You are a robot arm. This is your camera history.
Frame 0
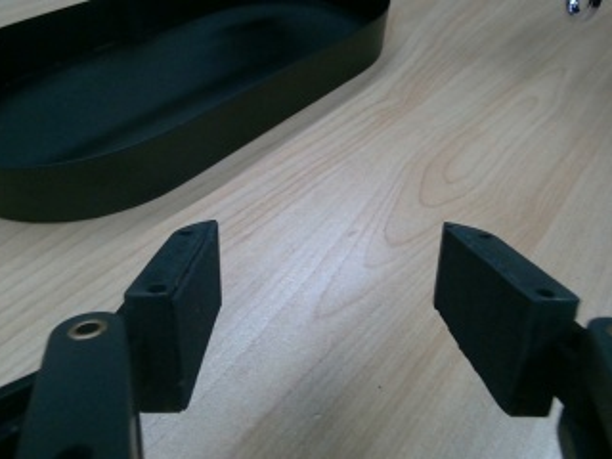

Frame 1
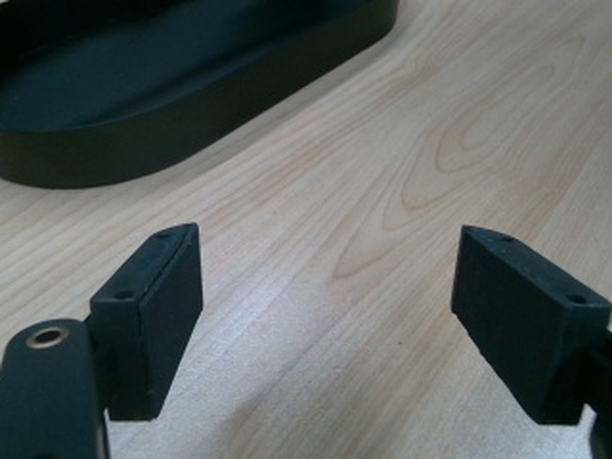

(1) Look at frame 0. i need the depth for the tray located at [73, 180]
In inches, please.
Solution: 6.3 in
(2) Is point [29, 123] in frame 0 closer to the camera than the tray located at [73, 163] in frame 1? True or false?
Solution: False
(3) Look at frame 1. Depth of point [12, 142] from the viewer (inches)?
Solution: 6.2 in
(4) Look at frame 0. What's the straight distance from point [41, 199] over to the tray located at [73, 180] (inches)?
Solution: 0.7 in
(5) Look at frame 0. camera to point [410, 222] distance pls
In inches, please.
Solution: 7.1 in
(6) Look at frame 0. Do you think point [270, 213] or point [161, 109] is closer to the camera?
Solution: Point [270, 213]
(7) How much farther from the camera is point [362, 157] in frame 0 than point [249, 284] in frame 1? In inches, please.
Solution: 2.4 in
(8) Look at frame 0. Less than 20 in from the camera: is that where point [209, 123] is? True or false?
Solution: True
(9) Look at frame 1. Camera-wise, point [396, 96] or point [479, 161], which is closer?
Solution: Point [479, 161]
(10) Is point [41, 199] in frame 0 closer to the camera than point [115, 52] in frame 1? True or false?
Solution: True
